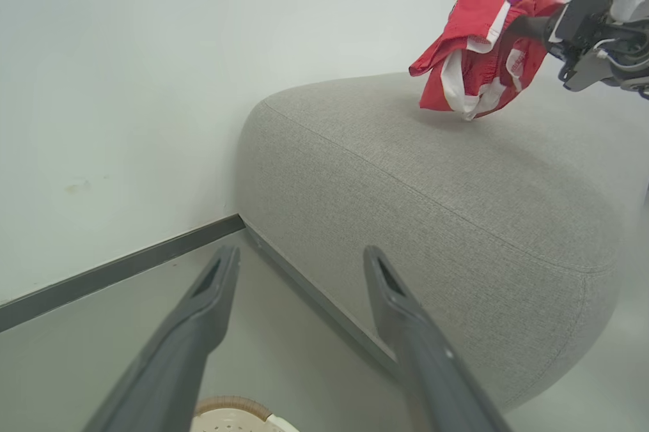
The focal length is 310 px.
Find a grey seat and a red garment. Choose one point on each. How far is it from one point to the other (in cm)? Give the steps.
Grey seat: pixel (492, 199), depth ≈ 31.5 cm
Red garment: pixel (483, 62), depth ≈ 36.0 cm
Gap in the image plane ≈ 17.3 cm
Depth gap = 36.0 − 31.5 = 4.5 cm
Total distance = √(gap in the image plane² + depth gap²) = √(17.3² + 4.5²) = 17.9 cm
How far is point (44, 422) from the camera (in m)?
0.389
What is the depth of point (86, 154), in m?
0.424
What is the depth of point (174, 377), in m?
0.064
